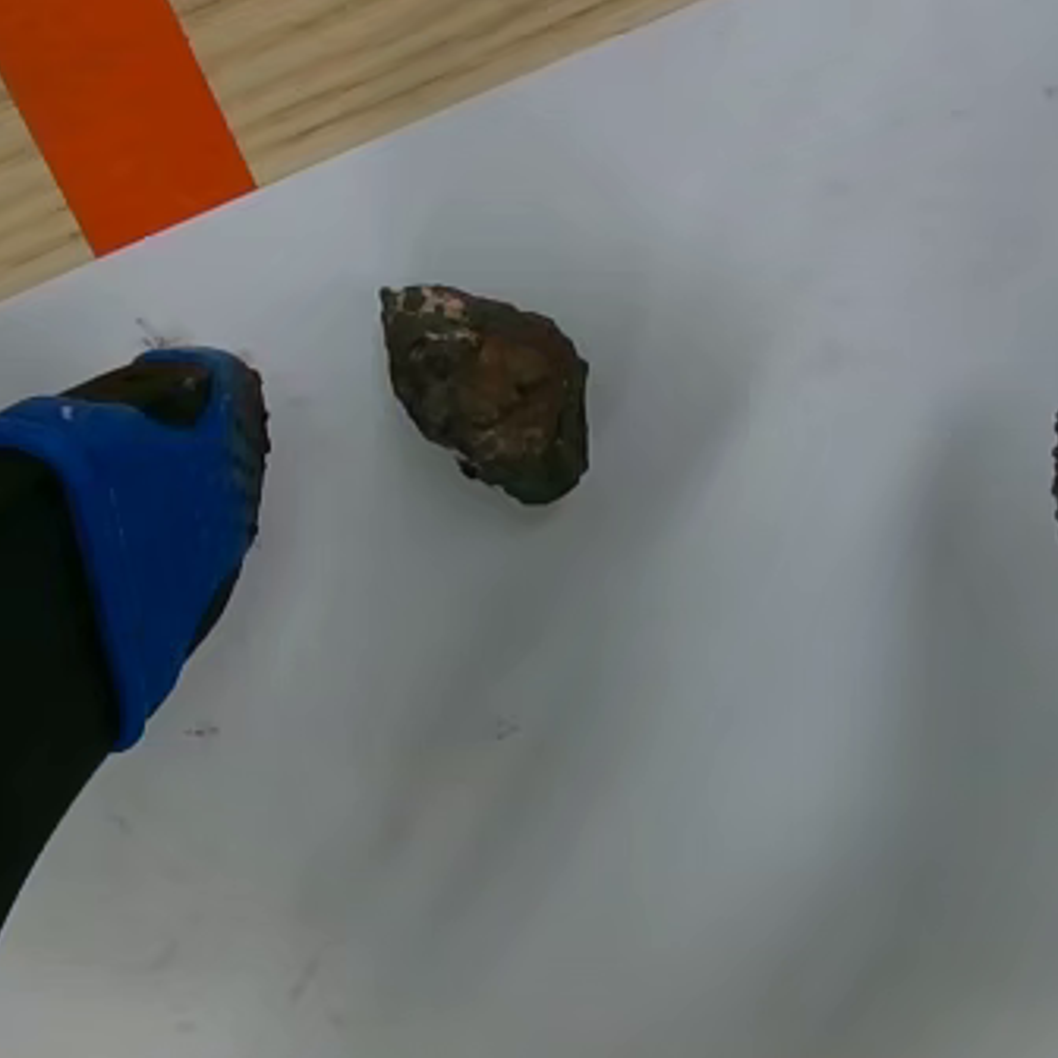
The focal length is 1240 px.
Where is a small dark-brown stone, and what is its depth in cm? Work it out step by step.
Location: (489, 392)
Endpoints: (395, 396), (584, 396)
Apparent size = 584 - 395 = 189 px
True size ≈ 2.0 cm
Depth = focal length * true size / apparent size = 1240 * 2.0 / 189 = 13.1 cm
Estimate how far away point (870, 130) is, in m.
0.140
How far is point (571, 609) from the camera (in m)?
0.156
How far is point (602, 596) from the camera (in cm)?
15.5
